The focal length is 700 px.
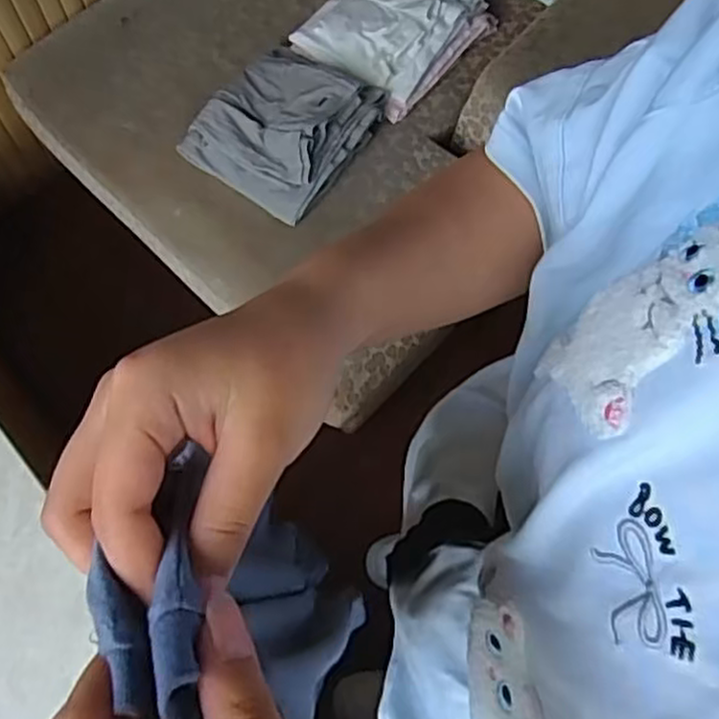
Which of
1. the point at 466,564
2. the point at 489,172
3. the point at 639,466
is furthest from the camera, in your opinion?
the point at 466,564

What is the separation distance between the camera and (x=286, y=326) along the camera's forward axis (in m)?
0.235

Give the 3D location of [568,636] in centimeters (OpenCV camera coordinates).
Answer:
(6.6, 8.5, 26.9)

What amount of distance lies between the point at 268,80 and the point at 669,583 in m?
1.081

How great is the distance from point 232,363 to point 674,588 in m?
0.142

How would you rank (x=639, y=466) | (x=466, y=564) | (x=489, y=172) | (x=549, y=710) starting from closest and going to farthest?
(x=639, y=466)
(x=549, y=710)
(x=489, y=172)
(x=466, y=564)

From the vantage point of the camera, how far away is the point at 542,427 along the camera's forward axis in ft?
0.972

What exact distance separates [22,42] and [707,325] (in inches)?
56.40

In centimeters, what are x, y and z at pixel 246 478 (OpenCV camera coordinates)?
(-3.5, 3.2, 22.0)

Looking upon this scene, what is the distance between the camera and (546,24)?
113.0cm

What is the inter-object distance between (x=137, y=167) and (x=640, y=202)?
1.019 metres

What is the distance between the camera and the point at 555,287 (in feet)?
1.100

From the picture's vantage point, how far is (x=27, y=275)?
1557 millimetres

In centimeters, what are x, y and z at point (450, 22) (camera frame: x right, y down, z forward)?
(16.2, -60.9, 117.9)

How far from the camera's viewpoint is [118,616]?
20.1 cm

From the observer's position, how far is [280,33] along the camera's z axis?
125.9cm

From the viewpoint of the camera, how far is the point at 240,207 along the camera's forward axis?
1.114 metres

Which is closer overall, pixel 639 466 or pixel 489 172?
pixel 639 466

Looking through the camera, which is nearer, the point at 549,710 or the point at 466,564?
the point at 549,710

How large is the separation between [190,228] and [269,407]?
93.5 cm

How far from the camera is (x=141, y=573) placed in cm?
20.8

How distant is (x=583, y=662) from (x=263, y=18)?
1292 millimetres
